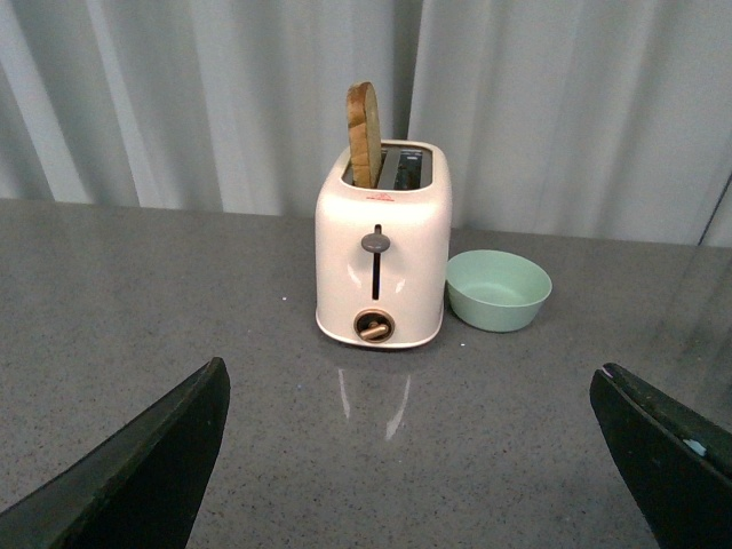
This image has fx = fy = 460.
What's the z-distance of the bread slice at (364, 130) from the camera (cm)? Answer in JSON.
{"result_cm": 41.2}

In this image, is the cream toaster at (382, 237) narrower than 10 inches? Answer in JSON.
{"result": true}

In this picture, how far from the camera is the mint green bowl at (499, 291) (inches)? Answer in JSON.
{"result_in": 22.3}

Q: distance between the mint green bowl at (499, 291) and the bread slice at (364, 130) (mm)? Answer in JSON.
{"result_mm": 271}

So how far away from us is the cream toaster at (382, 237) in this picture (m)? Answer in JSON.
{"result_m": 0.374}

